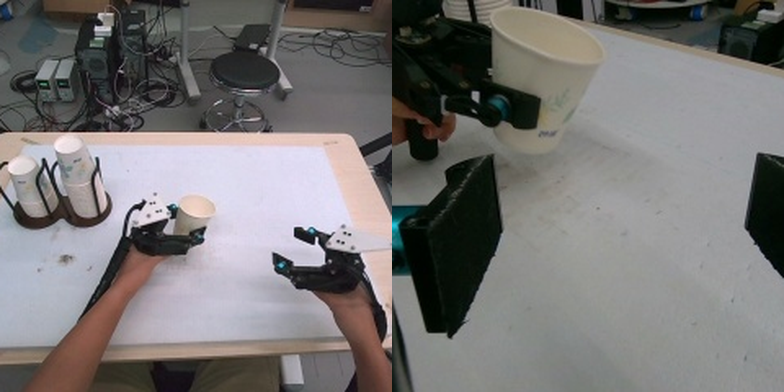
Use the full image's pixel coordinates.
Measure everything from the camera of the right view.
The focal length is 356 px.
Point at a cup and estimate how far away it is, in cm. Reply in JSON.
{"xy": [544, 77], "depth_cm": 22.2}
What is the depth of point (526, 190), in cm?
28.6
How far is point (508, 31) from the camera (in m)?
0.244
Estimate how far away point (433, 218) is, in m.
0.073
